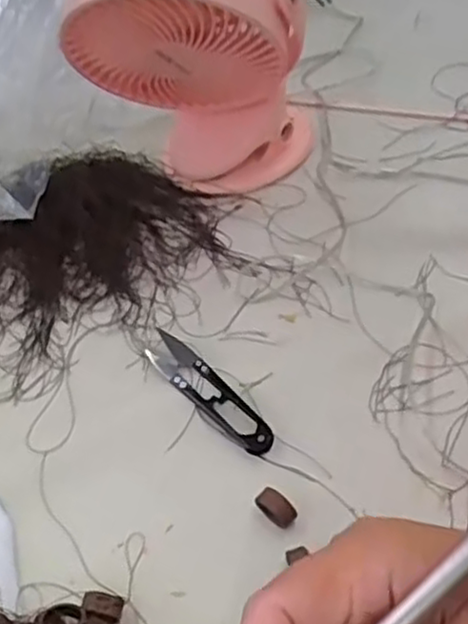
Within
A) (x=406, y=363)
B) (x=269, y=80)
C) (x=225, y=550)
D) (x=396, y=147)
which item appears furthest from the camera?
(x=396, y=147)

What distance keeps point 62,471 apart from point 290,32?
0.28m

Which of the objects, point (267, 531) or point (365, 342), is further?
point (365, 342)

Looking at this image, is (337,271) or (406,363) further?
(337,271)

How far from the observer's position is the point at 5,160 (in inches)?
20.71

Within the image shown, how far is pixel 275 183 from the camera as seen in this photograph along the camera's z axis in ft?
1.70

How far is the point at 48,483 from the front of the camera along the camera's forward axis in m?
0.39

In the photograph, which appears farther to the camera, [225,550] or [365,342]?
[365,342]

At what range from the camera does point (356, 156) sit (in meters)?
0.53

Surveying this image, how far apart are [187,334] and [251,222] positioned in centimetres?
9.4

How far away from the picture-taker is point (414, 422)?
0.39 metres

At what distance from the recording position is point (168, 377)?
422 millimetres

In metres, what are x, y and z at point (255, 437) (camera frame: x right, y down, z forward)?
(0.011, 0.066, 0.388)

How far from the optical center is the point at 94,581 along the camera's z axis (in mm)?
355

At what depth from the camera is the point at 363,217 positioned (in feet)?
1.58

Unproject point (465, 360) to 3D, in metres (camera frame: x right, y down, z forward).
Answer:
(0.129, 0.027, 0.417)

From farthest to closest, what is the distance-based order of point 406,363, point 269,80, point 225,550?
point 269,80 > point 406,363 > point 225,550

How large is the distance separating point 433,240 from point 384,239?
30 mm

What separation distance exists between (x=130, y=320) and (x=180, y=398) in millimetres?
71

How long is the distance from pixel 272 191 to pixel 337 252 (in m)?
0.07

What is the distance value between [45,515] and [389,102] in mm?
388

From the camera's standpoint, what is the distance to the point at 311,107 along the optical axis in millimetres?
571

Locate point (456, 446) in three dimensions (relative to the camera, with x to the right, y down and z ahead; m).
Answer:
(0.114, 0.069, 0.382)
